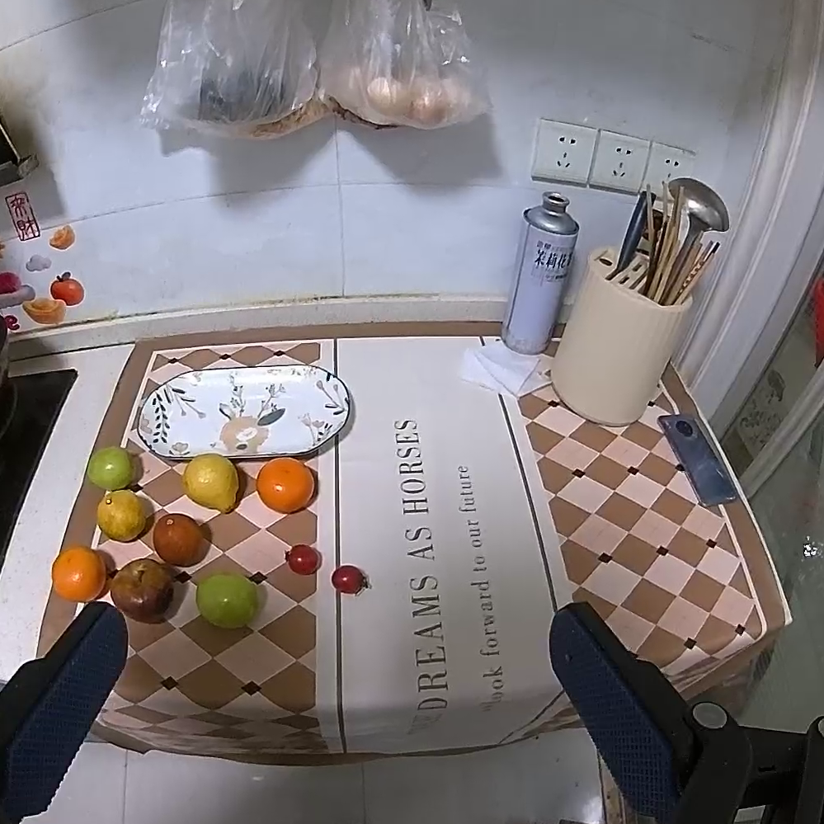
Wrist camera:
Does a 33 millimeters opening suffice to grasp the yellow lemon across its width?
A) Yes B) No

B

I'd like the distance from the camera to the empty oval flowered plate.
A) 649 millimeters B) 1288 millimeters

A

